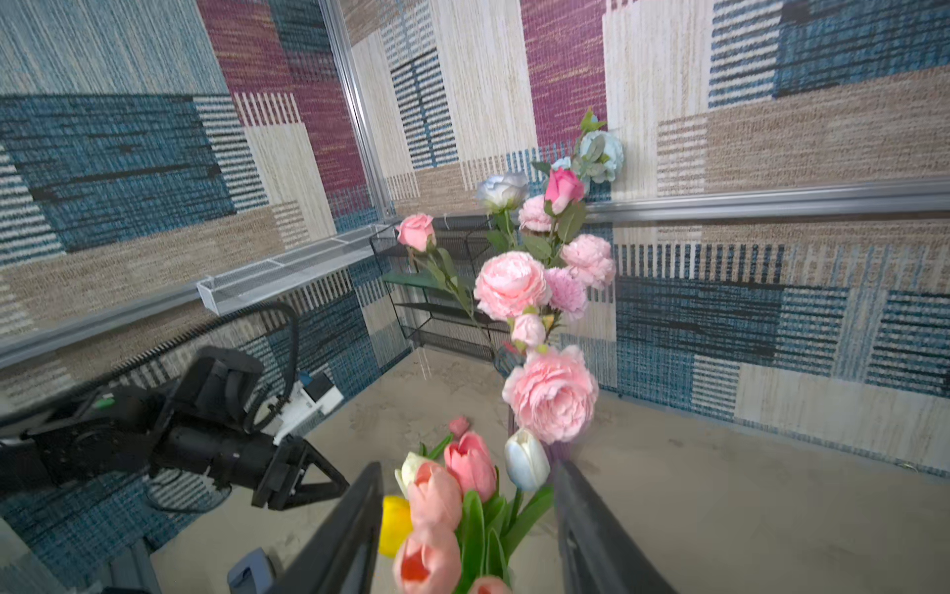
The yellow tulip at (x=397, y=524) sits 6.7 inches from the gripper's fingertips.
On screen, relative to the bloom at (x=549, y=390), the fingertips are lower.
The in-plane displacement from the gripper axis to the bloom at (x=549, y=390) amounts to 2.3 inches right and 3.5 inches down.
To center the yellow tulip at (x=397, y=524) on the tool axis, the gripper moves 2.0 inches left and 5.6 inches down.
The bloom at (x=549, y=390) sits 6.8 inches from the gripper's fingertips.
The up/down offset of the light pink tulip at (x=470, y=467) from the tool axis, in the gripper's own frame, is 4.4 inches down.
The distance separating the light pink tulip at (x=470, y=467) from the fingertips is 5.8 inches.
